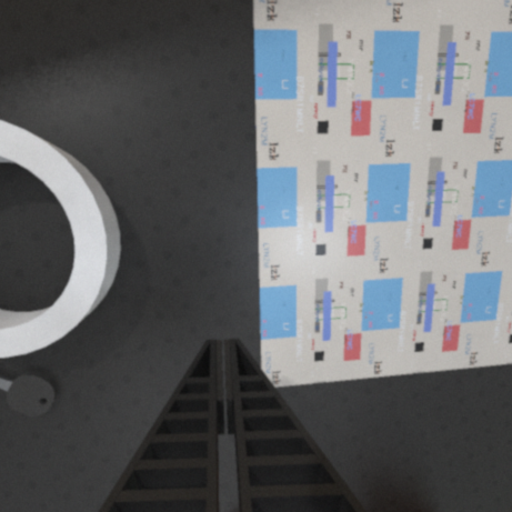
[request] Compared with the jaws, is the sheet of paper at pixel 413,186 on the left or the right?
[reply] right
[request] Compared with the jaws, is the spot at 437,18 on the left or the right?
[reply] right
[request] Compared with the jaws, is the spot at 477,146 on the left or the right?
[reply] right
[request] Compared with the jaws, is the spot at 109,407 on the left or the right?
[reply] left
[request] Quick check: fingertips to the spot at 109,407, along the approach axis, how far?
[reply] about 34 millimetres
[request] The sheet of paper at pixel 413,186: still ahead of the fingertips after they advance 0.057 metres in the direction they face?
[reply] yes
